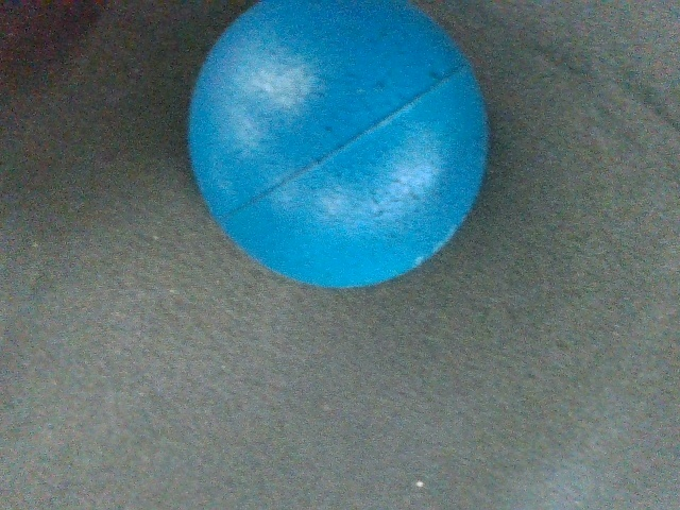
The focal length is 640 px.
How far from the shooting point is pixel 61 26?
173mm

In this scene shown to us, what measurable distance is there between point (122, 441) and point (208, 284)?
48 millimetres

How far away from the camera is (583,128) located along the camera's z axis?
169 mm

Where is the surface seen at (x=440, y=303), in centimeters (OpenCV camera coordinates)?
(2.6, 1.2, 17.0)

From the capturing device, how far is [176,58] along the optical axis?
17.2 cm

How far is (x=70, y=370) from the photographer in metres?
0.173

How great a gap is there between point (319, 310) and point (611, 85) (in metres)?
0.096

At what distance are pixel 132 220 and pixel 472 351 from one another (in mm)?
96

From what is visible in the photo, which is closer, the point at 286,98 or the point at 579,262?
the point at 286,98

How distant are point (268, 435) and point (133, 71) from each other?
0.338 ft

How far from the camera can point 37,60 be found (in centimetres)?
17.4

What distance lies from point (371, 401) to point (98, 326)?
0.075 metres

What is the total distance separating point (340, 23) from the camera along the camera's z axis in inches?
4.44

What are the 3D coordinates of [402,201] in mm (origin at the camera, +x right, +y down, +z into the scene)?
(11, -10, 115)

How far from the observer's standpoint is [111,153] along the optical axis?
0.567ft

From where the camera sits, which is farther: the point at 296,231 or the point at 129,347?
the point at 129,347

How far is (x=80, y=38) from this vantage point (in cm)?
17.3

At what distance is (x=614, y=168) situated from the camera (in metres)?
0.169

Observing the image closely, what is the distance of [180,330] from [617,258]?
0.116m

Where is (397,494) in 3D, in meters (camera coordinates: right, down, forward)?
(0.015, 0.063, 0.171)
